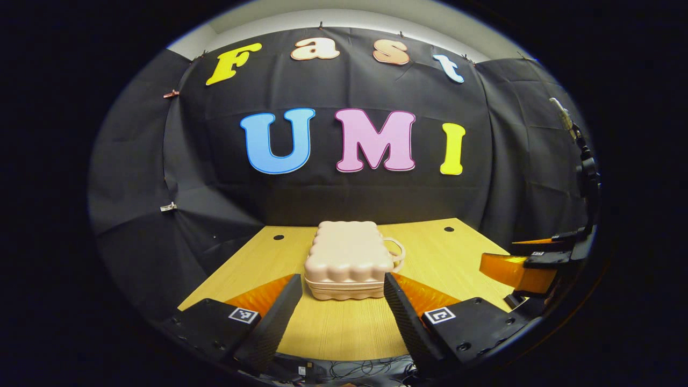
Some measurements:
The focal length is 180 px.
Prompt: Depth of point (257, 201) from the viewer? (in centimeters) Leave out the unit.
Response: 74.4

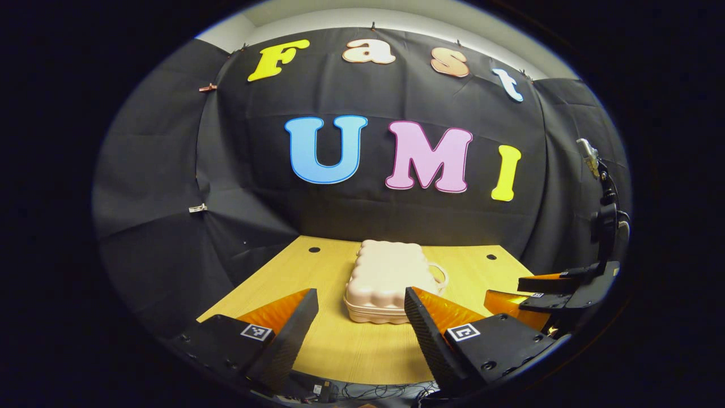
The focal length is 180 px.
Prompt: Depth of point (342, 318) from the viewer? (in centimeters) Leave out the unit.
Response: 41.3

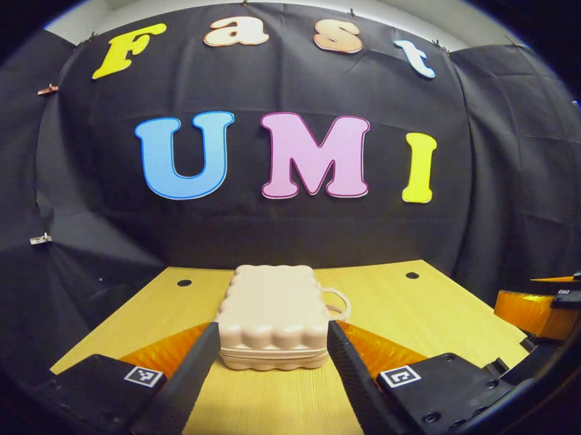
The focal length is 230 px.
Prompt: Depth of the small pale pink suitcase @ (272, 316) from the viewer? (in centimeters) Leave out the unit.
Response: 36.8

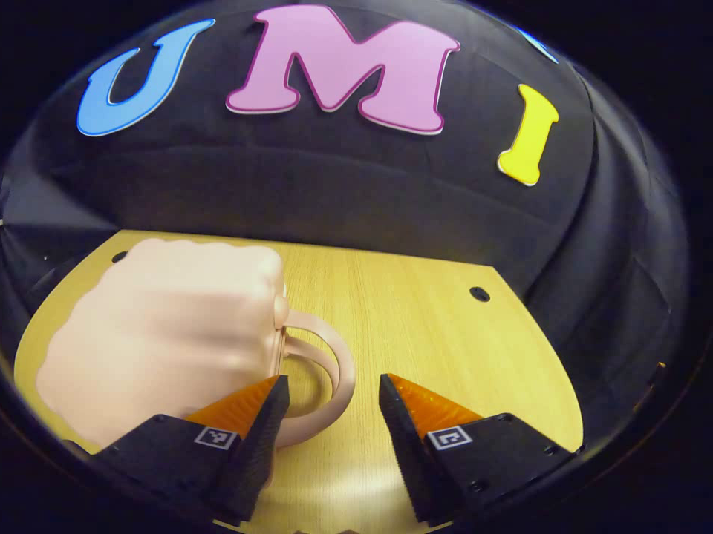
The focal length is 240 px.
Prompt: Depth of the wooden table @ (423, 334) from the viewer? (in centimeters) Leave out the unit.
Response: 37.1

